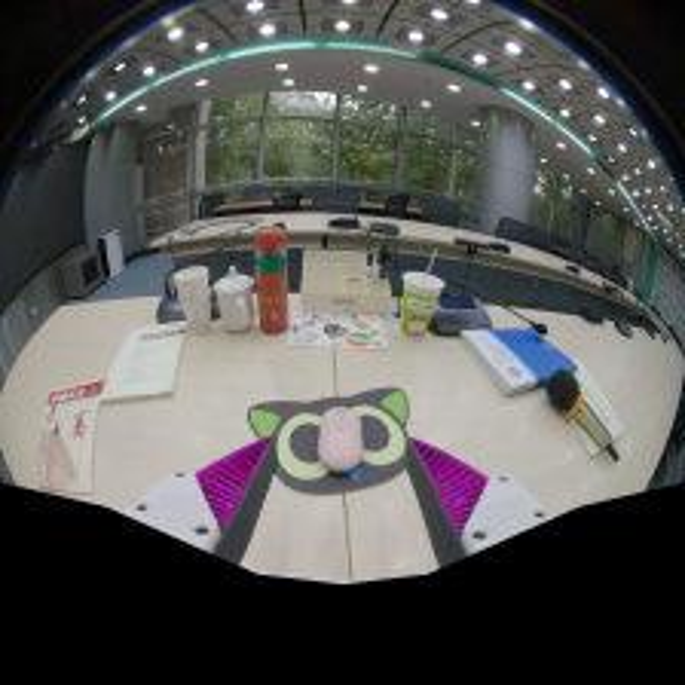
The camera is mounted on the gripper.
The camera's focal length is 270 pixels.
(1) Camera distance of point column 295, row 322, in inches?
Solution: It's 24.0 inches away.
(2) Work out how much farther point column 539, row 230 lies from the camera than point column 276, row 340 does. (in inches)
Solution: I'd say 105.5 inches.
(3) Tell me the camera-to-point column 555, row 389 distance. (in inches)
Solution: It's 15.5 inches away.
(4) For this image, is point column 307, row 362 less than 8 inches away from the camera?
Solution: no
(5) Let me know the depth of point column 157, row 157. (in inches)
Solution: About 122.5 inches.
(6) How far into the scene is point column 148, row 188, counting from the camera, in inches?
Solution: 134.9 inches, roughly.
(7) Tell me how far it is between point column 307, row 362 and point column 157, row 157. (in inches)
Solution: Around 221.2 inches, point to point.
